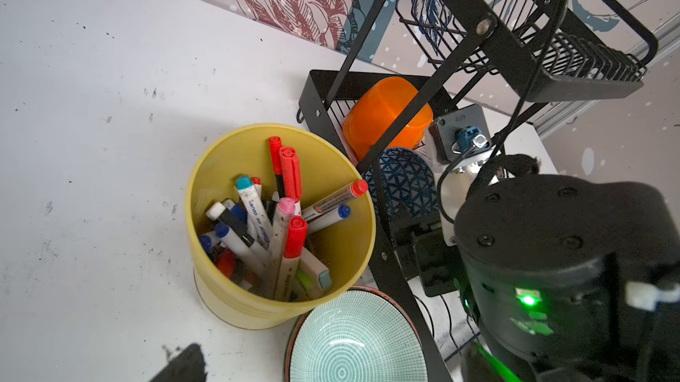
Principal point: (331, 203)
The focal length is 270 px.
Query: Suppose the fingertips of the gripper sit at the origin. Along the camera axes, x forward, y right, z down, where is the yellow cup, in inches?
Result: (3.7, -2.6, -3.1)
